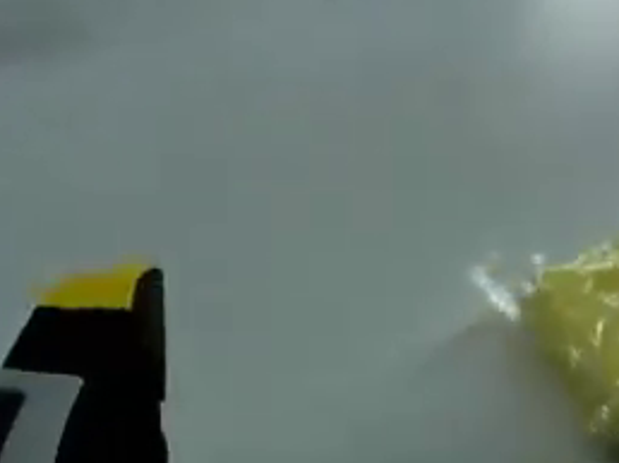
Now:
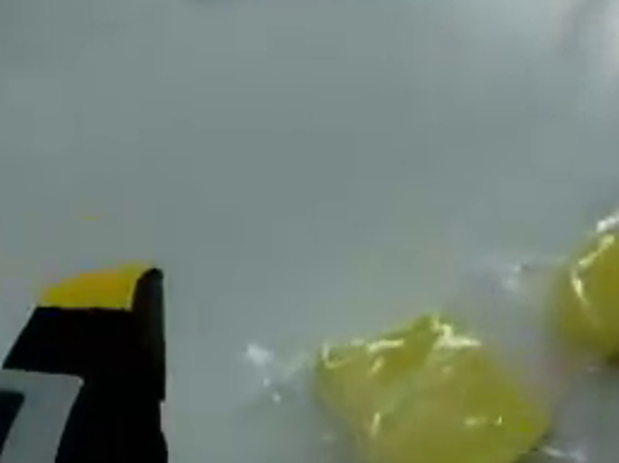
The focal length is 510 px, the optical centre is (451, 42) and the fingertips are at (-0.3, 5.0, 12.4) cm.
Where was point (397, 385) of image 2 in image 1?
[608, 301]
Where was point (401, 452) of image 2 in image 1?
out of view
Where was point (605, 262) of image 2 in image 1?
out of view
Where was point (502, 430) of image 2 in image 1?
out of view
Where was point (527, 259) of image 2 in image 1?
out of view
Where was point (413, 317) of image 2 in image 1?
[603, 247]
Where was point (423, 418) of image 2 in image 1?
out of view
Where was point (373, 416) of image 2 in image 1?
[595, 327]
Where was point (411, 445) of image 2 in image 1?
out of view
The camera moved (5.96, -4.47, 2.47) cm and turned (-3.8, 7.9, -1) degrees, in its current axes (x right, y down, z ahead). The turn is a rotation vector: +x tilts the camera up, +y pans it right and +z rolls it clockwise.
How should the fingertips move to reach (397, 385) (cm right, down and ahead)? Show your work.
Match in image 1: (608, 301)
Lens distortion: too large to triangulate
Depth: about 17.2 cm
Right of the camera: about -2.2 cm
Down from the camera: about 13.9 cm
From the fingertips = (right, down, depth) - fingertips = (-2.2, 13.9, 17.2) - (-0.3, 5.0, 12.4) = (-1.9, 8.9, 4.8) cm
Between the fingers? no
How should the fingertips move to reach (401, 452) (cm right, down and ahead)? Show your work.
Match in image 1: out of view, so can't triangulate
Depth: about 14.5 cm
Right of the camera: about -1.9 cm
Down from the camera: about 15.4 cm
From the fingertips = (right, down, depth) - fingertips = (-1.9, 15.4, 14.5) - (-0.3, 5.0, 12.4) = (-1.6, 10.4, 2.1) cm
Between the fingers? no
